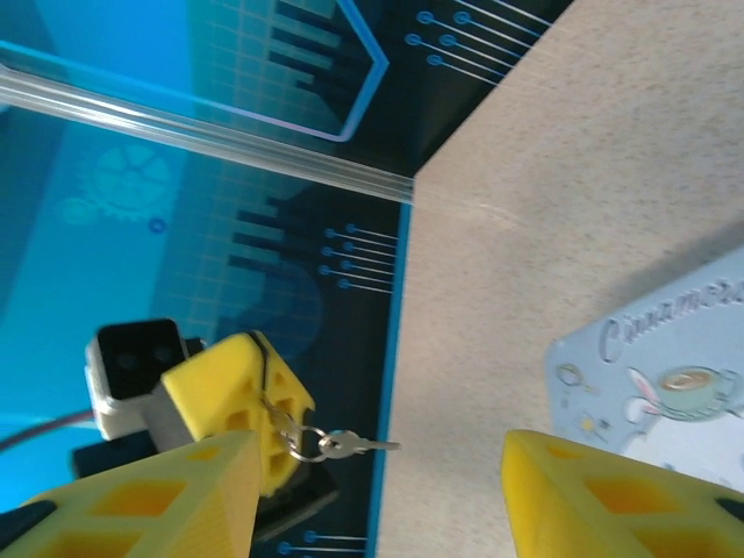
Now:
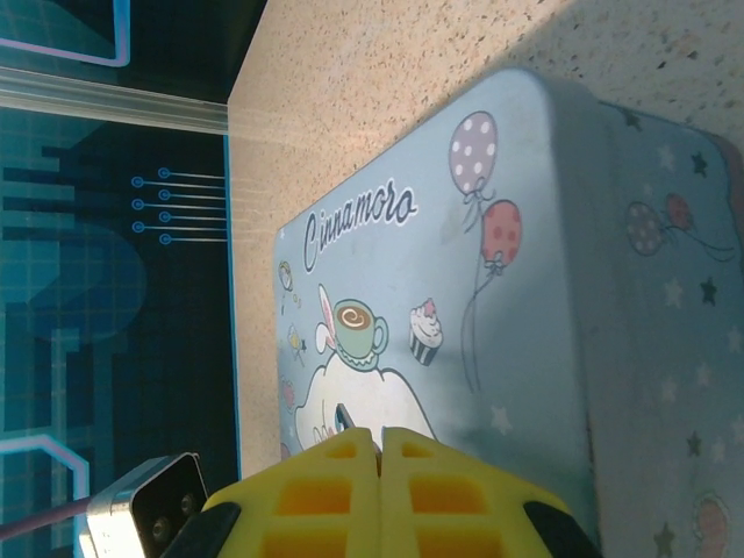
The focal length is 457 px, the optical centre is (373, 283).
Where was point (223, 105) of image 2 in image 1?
[409, 178]
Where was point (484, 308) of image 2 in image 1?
out of view
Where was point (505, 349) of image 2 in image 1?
out of view
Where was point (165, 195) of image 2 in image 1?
[349, 247]
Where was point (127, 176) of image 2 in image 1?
[322, 227]
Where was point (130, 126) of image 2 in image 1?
[332, 187]
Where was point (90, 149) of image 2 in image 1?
[300, 202]
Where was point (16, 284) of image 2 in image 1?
[229, 301]
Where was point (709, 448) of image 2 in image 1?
out of view
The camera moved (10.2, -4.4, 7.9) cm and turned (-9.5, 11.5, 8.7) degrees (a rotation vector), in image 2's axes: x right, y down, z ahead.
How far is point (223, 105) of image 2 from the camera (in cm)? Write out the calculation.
Same point in image 1: (409, 178)
Lens distortion: small
Corrected for the turn = (409, 178) rotated by (9.5, -11.5, -8.7) degrees = (293, 96)
Parallax in x = 293 - 223 = 70 px
Pixels from centre = 293 - 373 = -80 px
Depth = (focal length × move right - pixels from centre × move ahead) / parallax = (457 × 10.2 - (-80) × 7.9) / 70 = (4661.4 - (-632)) / 70 = 5293.4 / 70 = 75.6 cm
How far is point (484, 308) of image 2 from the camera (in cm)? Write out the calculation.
Same point in image 1: out of view, so can't triangulate
Depth ≈ 9.3 cm
